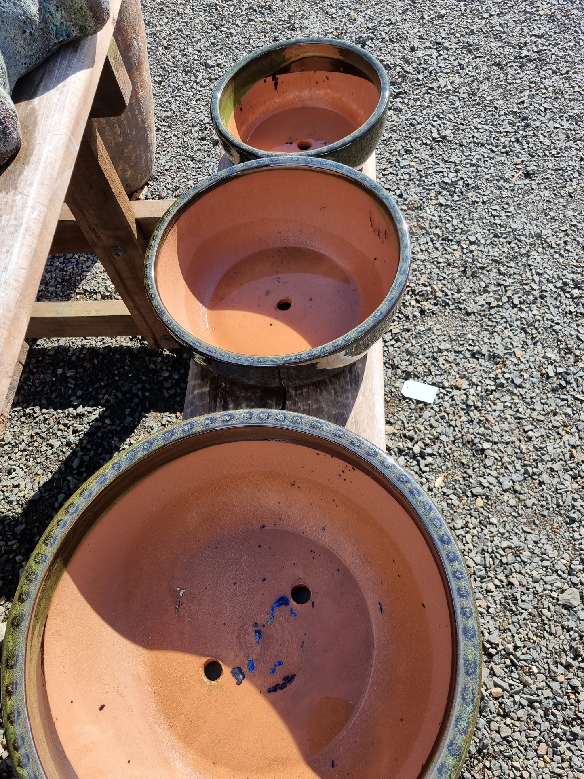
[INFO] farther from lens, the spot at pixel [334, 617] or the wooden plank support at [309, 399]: The wooden plank support at [309, 399].
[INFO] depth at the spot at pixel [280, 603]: 87.3 cm.
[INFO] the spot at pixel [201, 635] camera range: 85.1 cm.
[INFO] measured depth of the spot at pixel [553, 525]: 139.6 cm.
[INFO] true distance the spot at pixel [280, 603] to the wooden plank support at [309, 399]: 30.2 cm.
